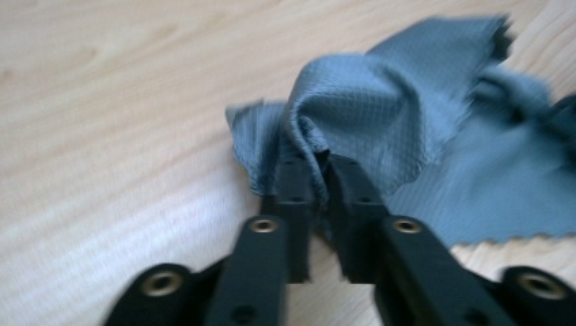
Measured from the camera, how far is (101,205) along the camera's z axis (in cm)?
12.6

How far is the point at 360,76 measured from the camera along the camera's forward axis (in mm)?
119

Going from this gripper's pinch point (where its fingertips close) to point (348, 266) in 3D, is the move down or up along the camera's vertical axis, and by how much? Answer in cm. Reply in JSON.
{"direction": "down", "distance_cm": 2.0}

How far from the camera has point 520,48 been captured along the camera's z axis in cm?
22.0

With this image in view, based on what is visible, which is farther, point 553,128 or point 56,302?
point 553,128

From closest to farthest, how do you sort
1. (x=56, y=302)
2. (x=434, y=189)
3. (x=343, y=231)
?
(x=343, y=231) → (x=56, y=302) → (x=434, y=189)

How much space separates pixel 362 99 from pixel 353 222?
0.180ft

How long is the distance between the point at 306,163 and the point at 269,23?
5.72 inches

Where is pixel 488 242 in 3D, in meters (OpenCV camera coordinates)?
(0.083, 0.033, 0.121)

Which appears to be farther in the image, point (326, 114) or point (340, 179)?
point (326, 114)

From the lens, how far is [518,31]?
0.759 ft

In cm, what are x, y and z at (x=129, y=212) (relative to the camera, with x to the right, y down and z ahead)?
(-6.8, 2.1, 12.6)

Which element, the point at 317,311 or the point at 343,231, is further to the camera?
the point at 317,311

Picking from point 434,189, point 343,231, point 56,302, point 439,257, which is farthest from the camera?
point 434,189

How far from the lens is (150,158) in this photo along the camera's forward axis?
0.462 feet

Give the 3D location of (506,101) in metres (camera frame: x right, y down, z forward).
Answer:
(0.125, -0.036, 0.168)

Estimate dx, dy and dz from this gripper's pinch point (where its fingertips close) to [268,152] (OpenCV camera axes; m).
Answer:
(-0.018, -0.012, 0.009)

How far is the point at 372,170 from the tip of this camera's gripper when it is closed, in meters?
0.03

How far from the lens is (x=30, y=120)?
14.6cm

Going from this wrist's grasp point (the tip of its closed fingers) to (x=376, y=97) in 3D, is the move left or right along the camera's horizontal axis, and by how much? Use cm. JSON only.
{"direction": "right", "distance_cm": 2.5}

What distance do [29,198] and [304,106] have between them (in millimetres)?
123

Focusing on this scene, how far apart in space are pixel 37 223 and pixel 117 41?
0.388ft

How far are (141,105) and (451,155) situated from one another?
0.532 ft

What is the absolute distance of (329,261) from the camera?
4.73 inches

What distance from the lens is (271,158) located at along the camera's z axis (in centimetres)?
12.3

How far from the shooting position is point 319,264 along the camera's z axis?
0.402 ft

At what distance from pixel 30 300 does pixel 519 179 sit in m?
0.22
